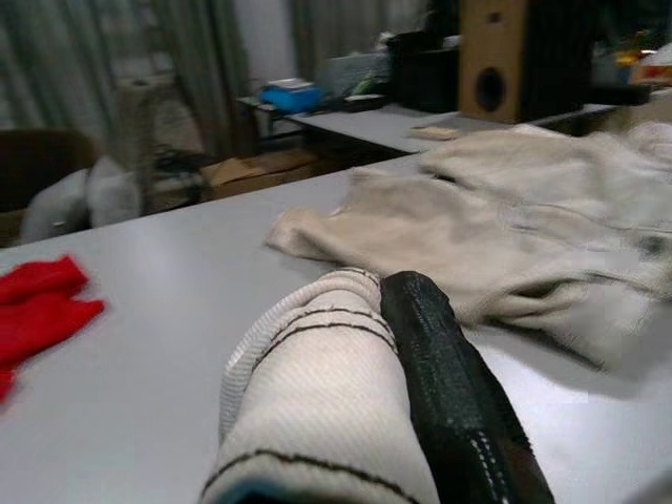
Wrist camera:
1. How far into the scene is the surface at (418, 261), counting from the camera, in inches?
~17.2 in
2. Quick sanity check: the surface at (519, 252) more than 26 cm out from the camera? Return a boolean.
true
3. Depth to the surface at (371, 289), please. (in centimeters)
~8.8 cm
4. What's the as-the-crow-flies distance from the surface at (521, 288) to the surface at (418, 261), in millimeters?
~109 mm
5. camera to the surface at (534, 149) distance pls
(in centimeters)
~52.3 cm
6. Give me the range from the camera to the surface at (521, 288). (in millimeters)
~356 mm
